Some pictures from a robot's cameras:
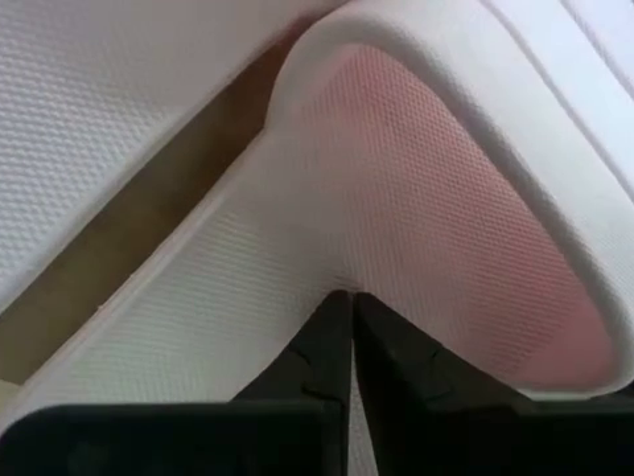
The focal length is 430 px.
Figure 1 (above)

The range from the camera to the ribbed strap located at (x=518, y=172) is 3.2 in.
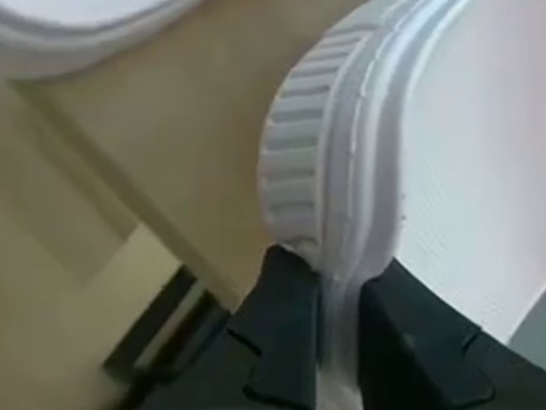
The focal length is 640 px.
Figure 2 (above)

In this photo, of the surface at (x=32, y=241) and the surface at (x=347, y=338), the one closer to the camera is the surface at (x=347, y=338).
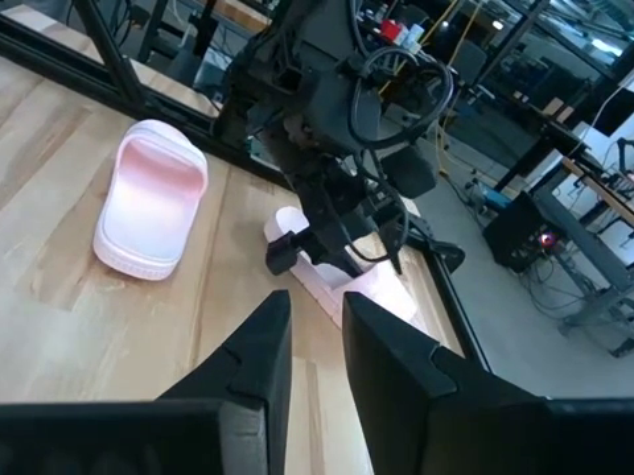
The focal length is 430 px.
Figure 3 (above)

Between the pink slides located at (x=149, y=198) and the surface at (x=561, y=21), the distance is 200.0 in.
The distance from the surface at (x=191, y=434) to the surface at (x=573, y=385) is 122.9 in.
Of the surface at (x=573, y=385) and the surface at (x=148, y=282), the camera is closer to the surface at (x=148, y=282).
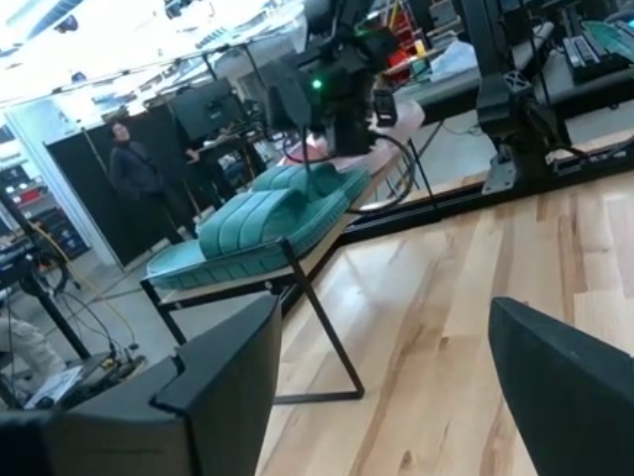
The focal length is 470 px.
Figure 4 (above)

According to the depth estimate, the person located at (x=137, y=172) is 178.2 in from the camera.
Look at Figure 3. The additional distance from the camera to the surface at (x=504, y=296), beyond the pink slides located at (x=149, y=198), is 104.7 in.
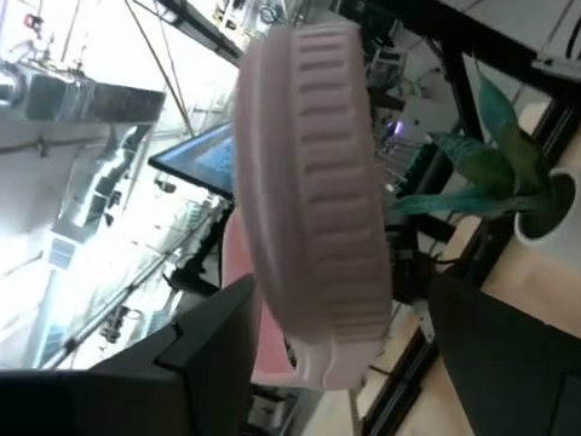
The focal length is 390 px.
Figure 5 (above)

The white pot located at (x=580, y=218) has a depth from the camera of 15.2 in.
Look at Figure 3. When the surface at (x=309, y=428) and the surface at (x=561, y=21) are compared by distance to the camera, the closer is the surface at (x=309, y=428).
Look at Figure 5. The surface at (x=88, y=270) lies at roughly 153.5 in from the camera.
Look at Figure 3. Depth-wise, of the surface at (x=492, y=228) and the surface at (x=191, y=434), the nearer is the surface at (x=191, y=434).
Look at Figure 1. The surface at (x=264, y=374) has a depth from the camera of 2.6 in.
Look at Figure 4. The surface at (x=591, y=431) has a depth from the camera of 2.7 in.
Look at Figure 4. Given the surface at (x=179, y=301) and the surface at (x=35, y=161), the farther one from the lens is the surface at (x=35, y=161).
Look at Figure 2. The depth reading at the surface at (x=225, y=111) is 6.1 in.
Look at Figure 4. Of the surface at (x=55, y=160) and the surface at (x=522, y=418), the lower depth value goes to the surface at (x=522, y=418).
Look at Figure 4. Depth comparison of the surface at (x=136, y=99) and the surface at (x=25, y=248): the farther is the surface at (x=136, y=99).
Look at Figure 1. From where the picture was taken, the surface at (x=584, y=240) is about 3.3 in away.
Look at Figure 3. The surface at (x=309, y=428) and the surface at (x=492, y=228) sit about 143.7 in from each other.
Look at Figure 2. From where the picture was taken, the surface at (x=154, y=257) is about 12.7 in away.
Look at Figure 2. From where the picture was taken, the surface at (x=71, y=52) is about 5.0 in away.
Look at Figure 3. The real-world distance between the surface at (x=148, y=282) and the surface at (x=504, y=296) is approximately 121.8 in.
